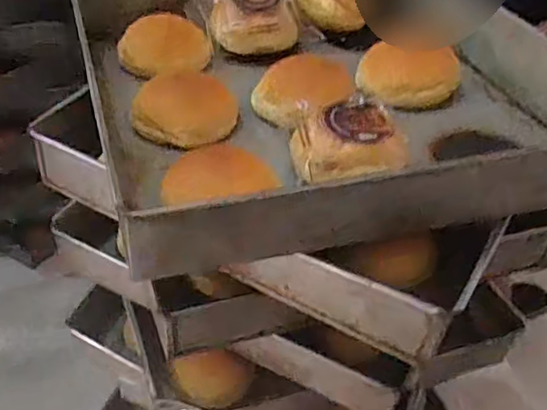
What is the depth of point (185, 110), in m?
0.52
